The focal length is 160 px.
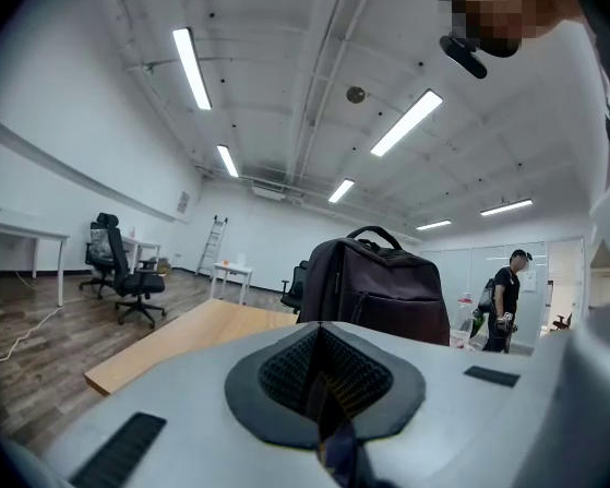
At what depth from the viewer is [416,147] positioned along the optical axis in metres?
2.611

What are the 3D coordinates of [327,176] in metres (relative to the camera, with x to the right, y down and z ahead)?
(0.628, -1.912, 4.426)

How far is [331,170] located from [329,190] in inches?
29.85

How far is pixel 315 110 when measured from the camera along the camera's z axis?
7.662 ft

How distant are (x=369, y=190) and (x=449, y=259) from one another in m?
3.343

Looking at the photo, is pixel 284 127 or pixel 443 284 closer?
pixel 284 127

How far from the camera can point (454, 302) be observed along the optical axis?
3.503 m

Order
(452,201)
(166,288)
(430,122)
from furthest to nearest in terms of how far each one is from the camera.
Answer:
(452,201) > (166,288) > (430,122)

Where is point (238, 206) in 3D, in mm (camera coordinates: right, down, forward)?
(-2044, -1129, 4864)

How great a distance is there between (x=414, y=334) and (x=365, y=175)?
4435mm

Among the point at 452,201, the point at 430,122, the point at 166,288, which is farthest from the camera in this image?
the point at 452,201

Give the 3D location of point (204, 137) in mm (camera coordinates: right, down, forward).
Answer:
(-2356, -2450, 3151)

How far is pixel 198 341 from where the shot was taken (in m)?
0.448

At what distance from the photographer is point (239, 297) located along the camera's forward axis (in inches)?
140.78

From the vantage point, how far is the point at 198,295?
295.7 centimetres

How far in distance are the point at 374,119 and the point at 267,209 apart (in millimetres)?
3702

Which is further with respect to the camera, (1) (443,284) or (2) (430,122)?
(1) (443,284)

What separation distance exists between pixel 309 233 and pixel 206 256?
315.7 centimetres

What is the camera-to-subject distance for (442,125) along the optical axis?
1.894 meters

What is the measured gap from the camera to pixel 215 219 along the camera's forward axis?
4695 millimetres

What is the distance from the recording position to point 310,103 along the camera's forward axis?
2.199 m

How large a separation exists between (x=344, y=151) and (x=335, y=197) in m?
1.080

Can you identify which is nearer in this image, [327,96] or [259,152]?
[327,96]
